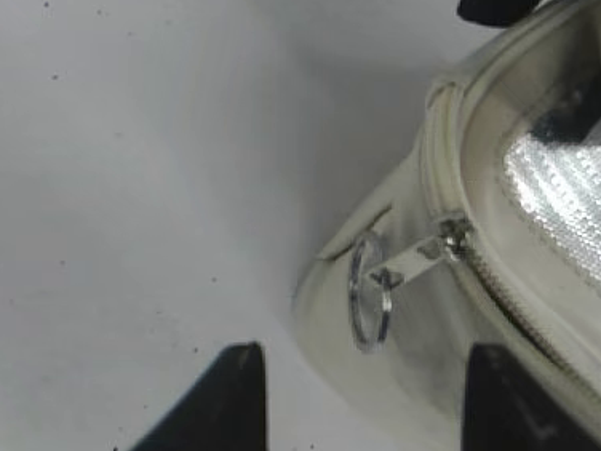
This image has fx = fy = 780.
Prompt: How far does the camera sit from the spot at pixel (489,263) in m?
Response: 0.166

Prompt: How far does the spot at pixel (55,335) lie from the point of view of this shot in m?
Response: 0.277

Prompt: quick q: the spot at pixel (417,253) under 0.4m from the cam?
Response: yes

